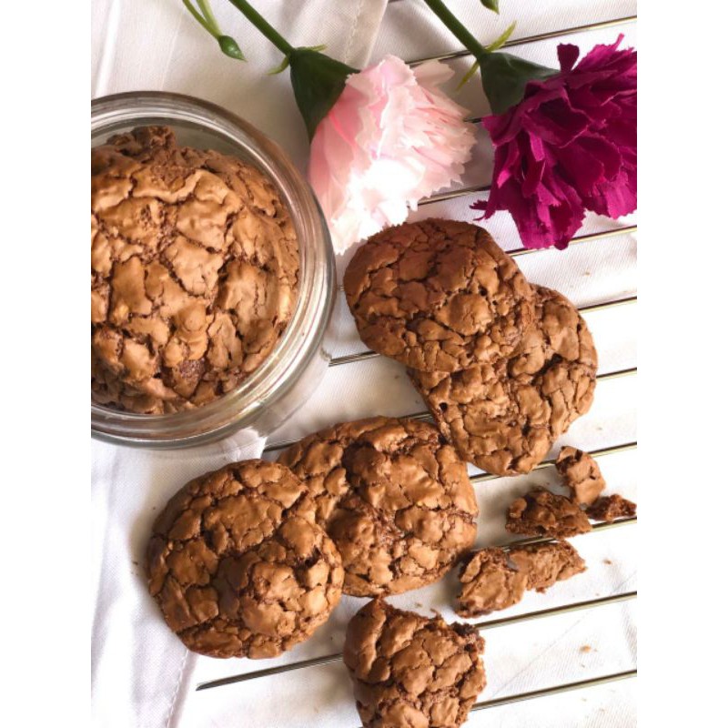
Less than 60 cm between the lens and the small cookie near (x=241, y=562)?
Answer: yes
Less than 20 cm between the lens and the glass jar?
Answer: no
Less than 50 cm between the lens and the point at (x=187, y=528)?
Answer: yes
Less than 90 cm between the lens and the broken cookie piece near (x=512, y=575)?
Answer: yes
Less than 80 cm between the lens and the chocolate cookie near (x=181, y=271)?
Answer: yes
